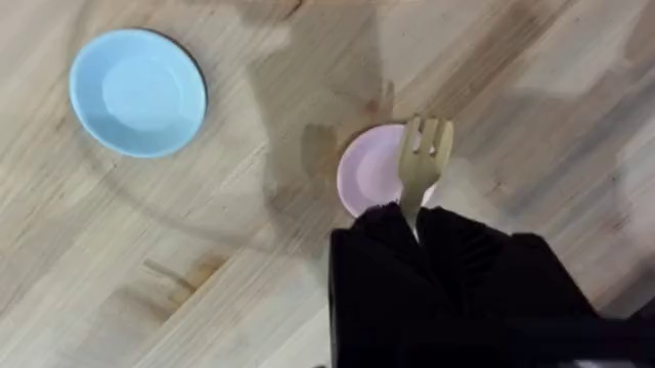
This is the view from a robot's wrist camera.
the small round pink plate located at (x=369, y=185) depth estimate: 28.5 centimeters
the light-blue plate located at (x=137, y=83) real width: 8.0 centimeters
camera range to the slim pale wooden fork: 19.2 centimeters
